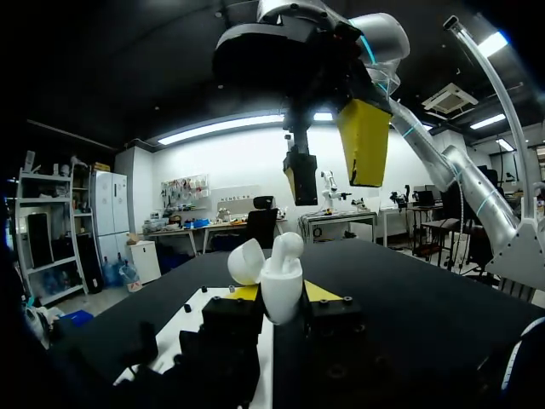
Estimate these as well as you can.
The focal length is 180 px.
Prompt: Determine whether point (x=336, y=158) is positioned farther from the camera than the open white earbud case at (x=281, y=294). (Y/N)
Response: Y.

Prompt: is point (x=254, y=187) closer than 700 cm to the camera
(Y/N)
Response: Y.

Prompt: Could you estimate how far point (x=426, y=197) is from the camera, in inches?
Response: 83.0 in.

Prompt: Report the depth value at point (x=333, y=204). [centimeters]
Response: 277.1 cm.

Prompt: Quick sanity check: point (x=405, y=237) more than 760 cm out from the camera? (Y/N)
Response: N.

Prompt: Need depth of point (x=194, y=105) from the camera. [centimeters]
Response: 266.4 cm.

